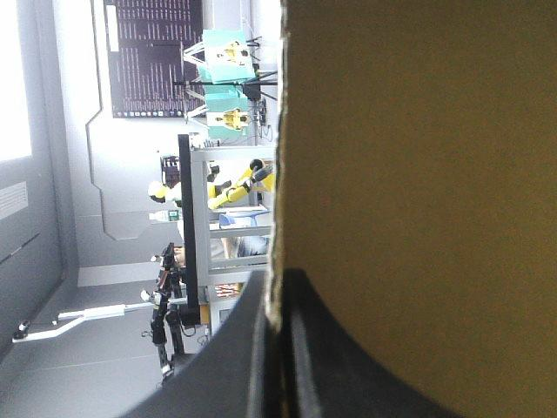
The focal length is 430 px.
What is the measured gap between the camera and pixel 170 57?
4220 millimetres

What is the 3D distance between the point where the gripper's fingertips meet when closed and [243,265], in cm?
188.0

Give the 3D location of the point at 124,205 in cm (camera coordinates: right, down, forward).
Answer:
(-157.8, 18.6, 451.2)

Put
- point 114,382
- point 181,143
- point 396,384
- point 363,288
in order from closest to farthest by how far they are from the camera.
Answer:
1. point 396,384
2. point 363,288
3. point 181,143
4. point 114,382

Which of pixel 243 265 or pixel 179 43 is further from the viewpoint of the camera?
pixel 179 43

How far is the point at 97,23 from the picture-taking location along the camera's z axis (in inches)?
161.28

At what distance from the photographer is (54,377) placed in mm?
3243

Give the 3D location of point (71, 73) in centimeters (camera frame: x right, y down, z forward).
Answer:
(-196.4, -110.0, 419.9)

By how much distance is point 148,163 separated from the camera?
14.580ft

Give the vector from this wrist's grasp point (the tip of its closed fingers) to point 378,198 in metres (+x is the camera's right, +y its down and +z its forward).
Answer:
(0.032, -0.028, 0.020)

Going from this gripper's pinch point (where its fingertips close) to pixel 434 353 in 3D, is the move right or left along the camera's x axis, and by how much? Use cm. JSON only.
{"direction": "right", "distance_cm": 5.0}

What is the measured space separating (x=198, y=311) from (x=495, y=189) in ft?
5.888

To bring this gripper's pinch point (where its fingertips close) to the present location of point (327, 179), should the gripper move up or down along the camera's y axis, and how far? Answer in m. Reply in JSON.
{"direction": "up", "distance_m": 0.034}

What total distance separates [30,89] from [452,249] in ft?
14.802

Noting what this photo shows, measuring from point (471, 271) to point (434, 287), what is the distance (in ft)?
0.045

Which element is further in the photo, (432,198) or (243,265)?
(243,265)

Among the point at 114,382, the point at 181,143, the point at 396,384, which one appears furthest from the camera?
the point at 114,382

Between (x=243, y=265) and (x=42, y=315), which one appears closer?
(x=243, y=265)

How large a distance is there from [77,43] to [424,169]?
15.245 ft

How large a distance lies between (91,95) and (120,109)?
0.977 feet

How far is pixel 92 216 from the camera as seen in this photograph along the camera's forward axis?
4530 millimetres

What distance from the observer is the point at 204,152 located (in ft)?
5.745

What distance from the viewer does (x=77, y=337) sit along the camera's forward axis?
369.6 cm

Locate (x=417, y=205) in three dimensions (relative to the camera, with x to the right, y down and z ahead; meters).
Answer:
(0.047, 0.006, 0.141)

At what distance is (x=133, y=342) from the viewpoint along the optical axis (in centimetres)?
361.2

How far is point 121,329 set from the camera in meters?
3.784

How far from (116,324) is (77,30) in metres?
2.757
